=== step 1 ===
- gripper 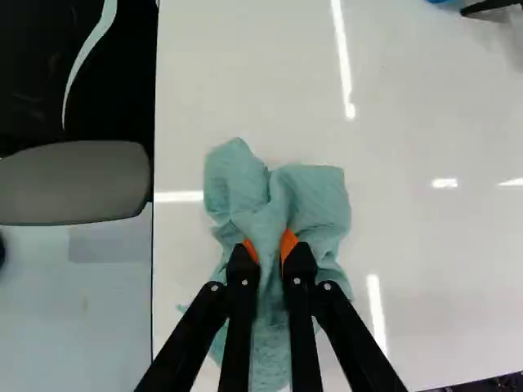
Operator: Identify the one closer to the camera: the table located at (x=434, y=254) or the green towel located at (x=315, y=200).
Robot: The green towel.
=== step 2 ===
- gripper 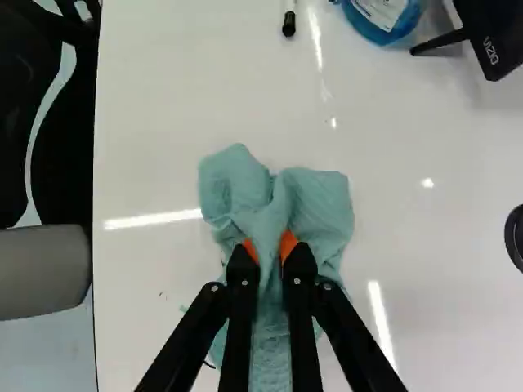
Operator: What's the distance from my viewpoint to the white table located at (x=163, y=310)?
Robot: 20.0 centimeters.
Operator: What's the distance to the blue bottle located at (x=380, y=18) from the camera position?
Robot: 23.0 centimeters.
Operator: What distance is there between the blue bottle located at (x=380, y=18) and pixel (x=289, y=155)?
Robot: 20.1 centimeters.
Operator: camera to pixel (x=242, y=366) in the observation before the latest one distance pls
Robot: 8.3 centimeters.
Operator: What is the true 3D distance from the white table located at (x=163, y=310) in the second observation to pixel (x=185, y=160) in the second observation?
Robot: 16.5 centimeters.
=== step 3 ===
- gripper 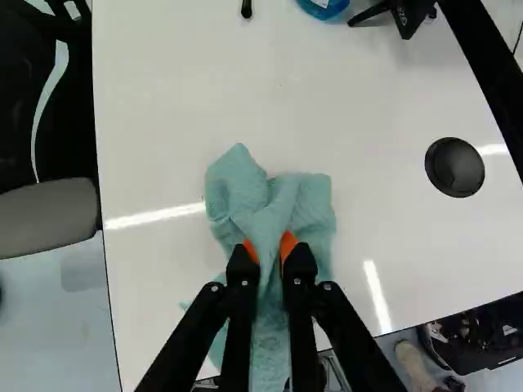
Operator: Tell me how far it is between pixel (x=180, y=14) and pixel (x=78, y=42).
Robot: 44.4 centimeters.
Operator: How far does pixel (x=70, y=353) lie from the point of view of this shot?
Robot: 92.8 centimeters.
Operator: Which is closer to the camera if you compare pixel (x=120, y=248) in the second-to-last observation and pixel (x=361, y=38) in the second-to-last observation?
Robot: Pixel (x=120, y=248) in the second-to-last observation.
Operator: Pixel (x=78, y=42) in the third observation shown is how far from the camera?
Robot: 51.2 centimeters.
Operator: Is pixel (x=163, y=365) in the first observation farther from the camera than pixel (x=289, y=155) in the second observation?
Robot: No.
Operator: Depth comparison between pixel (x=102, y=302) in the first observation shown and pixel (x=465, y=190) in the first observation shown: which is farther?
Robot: Pixel (x=102, y=302) in the first observation shown.
